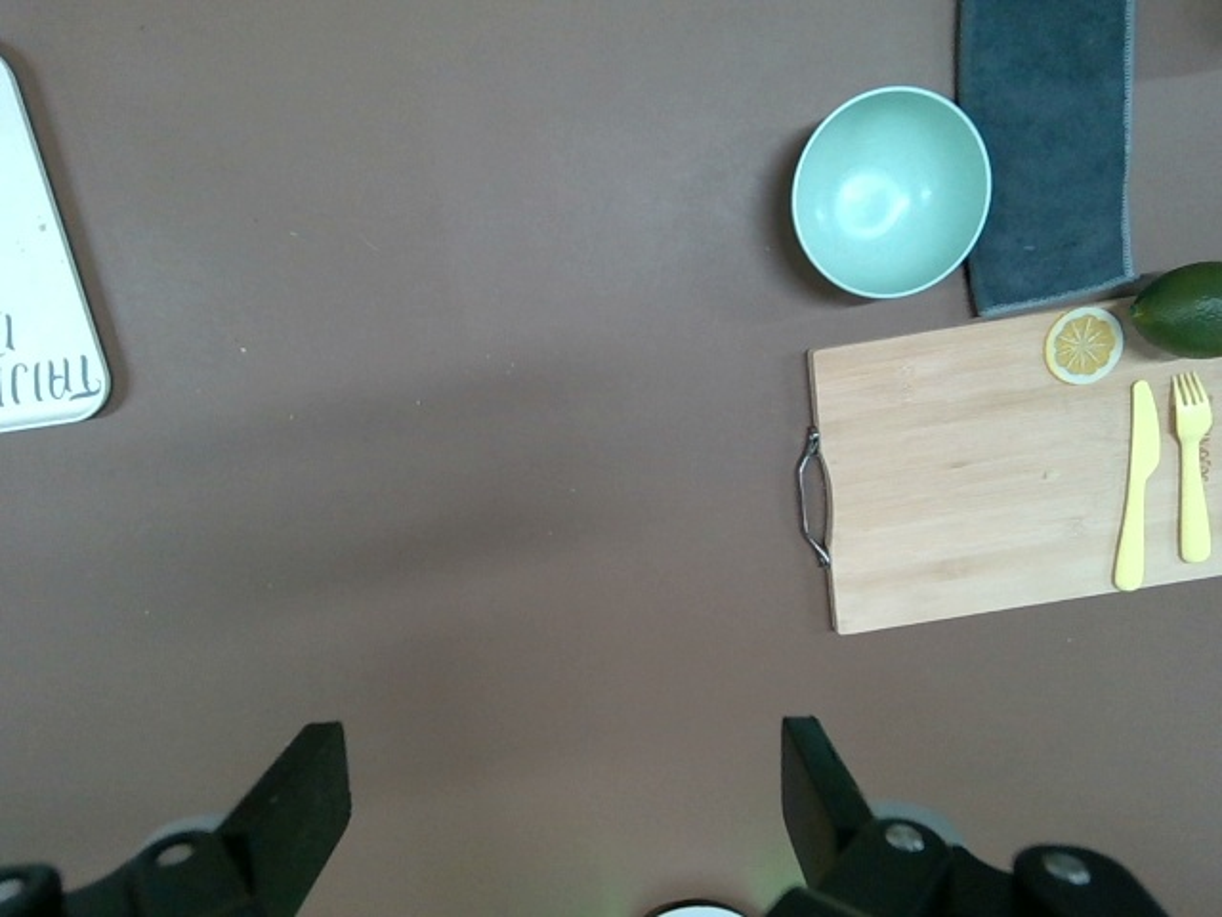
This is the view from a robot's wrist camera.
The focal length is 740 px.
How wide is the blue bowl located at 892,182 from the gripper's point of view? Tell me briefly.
13.0cm

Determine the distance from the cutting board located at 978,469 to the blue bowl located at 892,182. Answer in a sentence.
It comes to 22.9cm.

